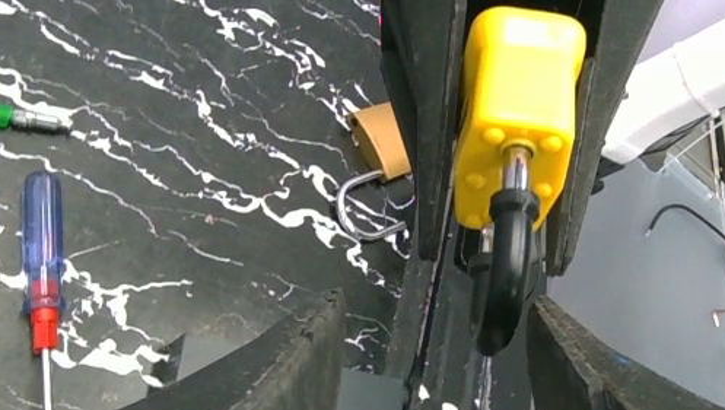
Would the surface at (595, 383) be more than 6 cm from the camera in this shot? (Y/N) Y.
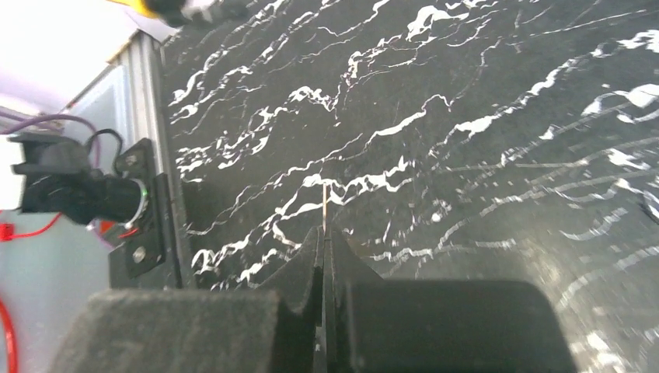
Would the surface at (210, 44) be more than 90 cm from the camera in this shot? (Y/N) N.
